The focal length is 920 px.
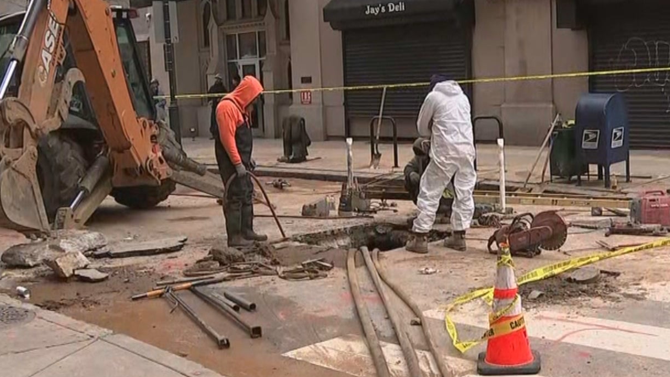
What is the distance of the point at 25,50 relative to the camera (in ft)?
34.2

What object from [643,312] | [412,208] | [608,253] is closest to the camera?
[643,312]

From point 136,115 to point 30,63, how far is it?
86.0 inches

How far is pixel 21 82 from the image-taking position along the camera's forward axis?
34.6 feet

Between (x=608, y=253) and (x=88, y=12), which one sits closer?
(x=608, y=253)

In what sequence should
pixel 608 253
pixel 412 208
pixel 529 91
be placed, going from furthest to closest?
pixel 529 91
pixel 412 208
pixel 608 253

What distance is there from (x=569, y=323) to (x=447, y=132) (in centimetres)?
342

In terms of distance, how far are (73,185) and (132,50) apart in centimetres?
265

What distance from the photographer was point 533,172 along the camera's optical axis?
1580 cm

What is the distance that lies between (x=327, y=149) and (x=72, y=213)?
491 inches

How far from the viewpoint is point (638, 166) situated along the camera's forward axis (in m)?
16.4

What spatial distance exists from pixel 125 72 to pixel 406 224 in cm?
479

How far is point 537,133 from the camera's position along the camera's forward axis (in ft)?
68.1

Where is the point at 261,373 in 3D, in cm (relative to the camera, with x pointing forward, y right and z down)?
(602, -48, 122)

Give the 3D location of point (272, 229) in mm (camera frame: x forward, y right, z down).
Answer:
(11756, -800, 528)

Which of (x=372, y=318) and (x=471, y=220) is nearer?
(x=372, y=318)

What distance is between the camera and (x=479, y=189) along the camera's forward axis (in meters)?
14.6

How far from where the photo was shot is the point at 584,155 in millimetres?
13624

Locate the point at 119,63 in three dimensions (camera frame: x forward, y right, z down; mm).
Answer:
(11884, -2749, -1591)

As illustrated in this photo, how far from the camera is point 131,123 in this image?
1204 cm

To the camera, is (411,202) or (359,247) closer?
(359,247)

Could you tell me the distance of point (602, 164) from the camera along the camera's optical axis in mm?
13455

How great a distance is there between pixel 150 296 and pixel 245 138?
105 inches
